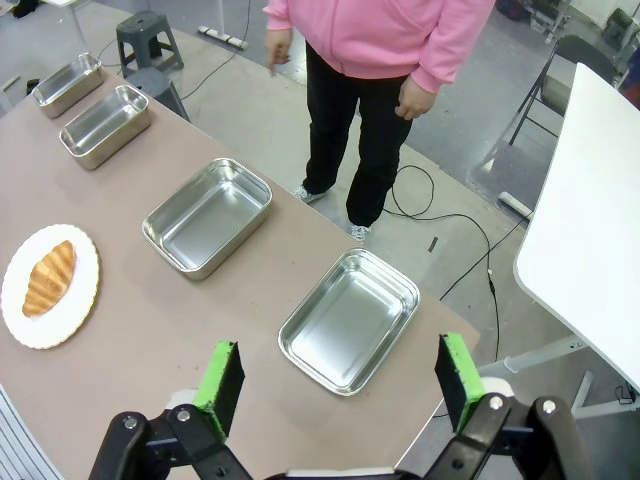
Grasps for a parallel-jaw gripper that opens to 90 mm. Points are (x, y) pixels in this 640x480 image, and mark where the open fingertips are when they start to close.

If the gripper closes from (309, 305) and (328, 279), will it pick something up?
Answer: No

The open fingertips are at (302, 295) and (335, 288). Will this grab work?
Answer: No

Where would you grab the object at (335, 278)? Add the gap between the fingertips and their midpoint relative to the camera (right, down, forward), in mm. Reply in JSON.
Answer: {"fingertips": [[308, 279], [333, 299]], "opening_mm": 46, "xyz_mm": [1, 60, 508]}

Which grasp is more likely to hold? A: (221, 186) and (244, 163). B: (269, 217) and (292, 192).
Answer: A

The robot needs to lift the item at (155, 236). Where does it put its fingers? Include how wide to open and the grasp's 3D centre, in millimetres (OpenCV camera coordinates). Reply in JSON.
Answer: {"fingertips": [[155, 264], [175, 246]], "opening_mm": 42, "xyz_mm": [-234, 13, 513]}

